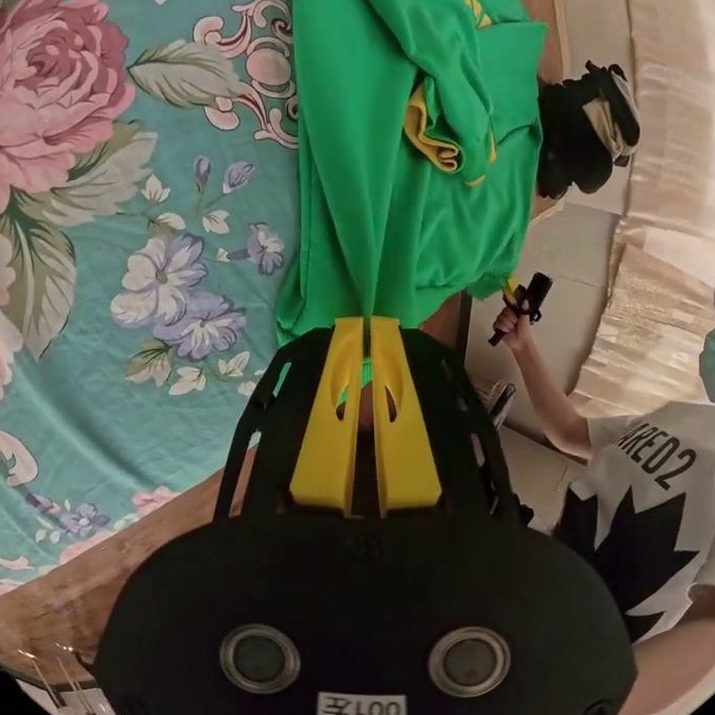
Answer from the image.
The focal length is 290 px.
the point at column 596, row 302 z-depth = 111 cm
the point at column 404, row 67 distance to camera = 15 cm
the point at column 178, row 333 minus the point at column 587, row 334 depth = -107 cm
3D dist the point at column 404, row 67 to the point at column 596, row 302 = 149 cm
